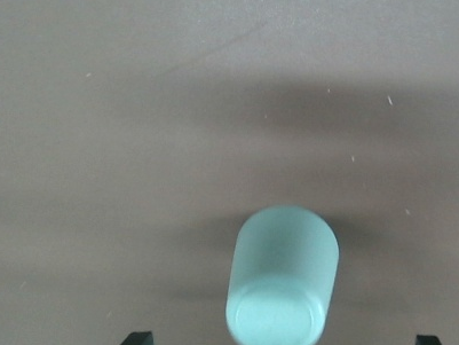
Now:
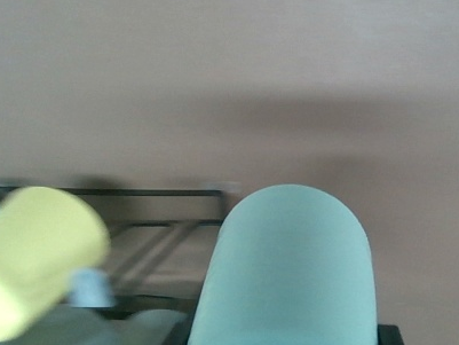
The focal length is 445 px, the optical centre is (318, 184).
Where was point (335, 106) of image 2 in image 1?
out of view
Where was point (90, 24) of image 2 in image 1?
out of view
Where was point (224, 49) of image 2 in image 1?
out of view
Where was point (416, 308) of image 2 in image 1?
[39, 292]
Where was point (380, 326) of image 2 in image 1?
on the gripper
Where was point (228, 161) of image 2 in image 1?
out of view
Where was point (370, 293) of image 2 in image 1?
moved
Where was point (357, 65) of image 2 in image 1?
out of view
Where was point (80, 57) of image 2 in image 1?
out of view
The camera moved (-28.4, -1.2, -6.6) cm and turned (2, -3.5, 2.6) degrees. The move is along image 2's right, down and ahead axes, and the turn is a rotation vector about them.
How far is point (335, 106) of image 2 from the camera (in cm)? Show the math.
Same point in image 1: out of view, so can't triangulate
Depth: about 36.7 cm
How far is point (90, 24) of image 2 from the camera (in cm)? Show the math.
Same point in image 1: out of view, so can't triangulate
Depth: about 36.0 cm
